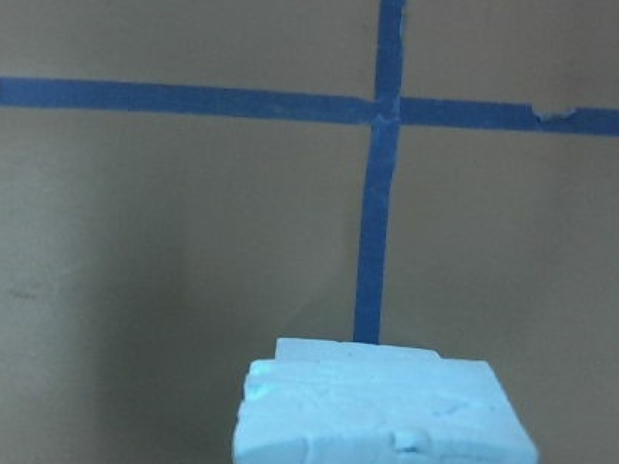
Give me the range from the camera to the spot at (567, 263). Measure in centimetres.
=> ~26.1 cm
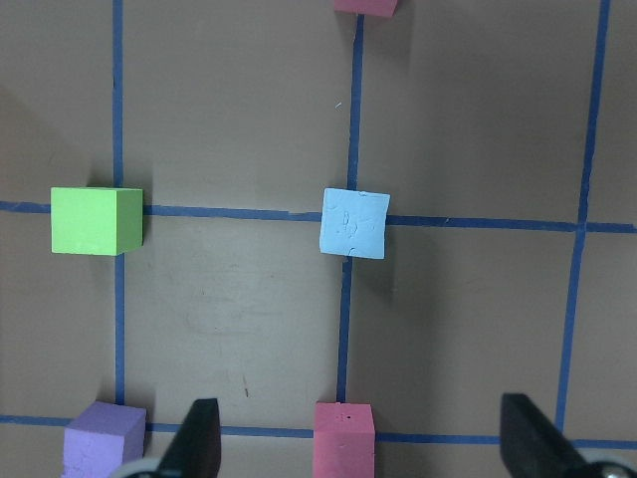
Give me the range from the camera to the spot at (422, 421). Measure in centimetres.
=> ~54.0 cm
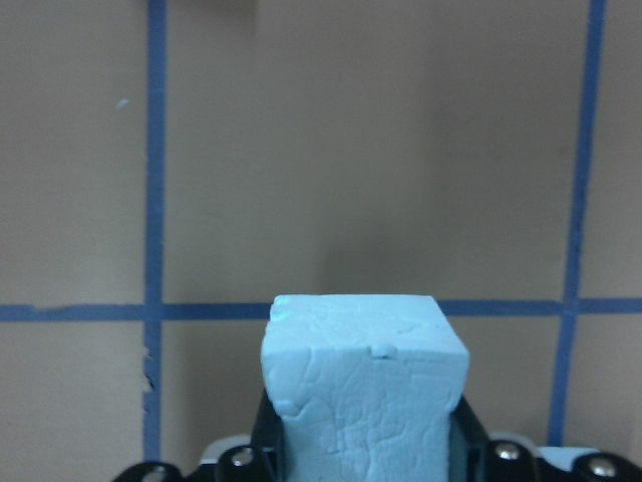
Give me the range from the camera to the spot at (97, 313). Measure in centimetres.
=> ~26.0 cm
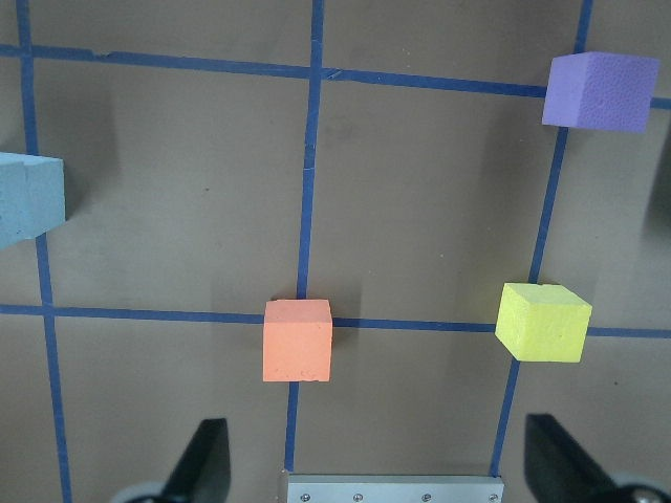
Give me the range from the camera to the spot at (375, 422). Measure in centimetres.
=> ~53.8 cm
